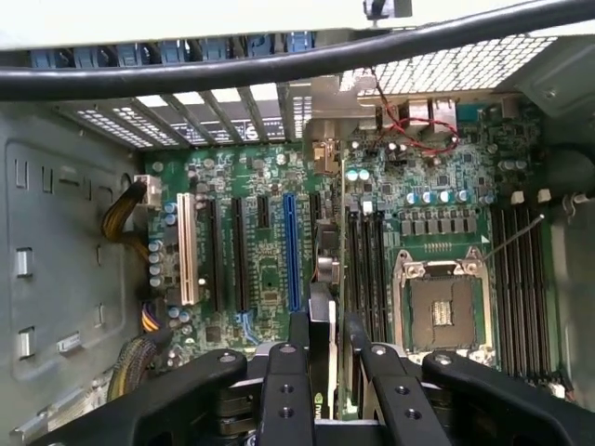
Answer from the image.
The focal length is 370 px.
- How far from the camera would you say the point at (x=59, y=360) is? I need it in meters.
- Its depth is about 0.19 m.
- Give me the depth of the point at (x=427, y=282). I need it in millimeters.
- Close to 286 mm.
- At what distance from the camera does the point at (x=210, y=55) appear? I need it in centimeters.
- The depth is 17 cm.
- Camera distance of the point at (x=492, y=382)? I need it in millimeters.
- Somewhere near 92 mm.
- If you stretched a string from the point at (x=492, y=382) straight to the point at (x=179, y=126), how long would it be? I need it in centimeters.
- I get 23 cm.
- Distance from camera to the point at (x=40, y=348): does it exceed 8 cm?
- Yes
